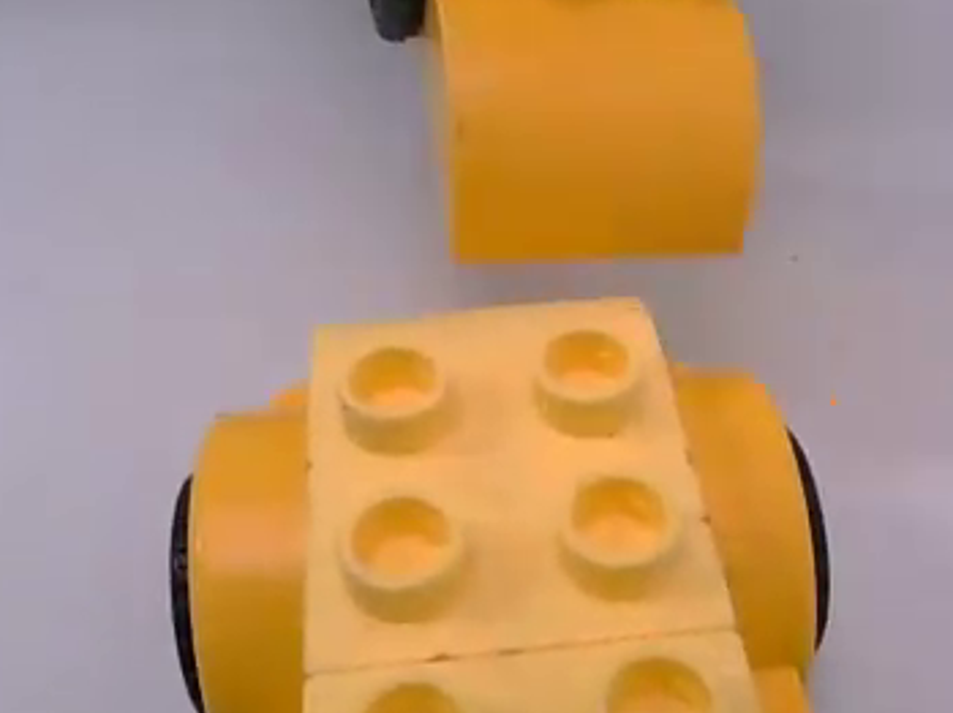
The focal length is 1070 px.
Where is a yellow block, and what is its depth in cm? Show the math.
Position in the image: (594, 110)
Endpoints: (432, 57), (750, 46)
Size in the image = √((750 − 432)² + (57 − 46)²) = 318 px
Physical size ≈ 3.3 cm
Distance from the camera = focal length × physical size ÷ size in the image = 1070 × 3.3 ÷ 318 = 11.1 cm
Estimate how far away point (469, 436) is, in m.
0.091
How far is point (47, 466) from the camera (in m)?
0.141
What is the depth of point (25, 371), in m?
0.153
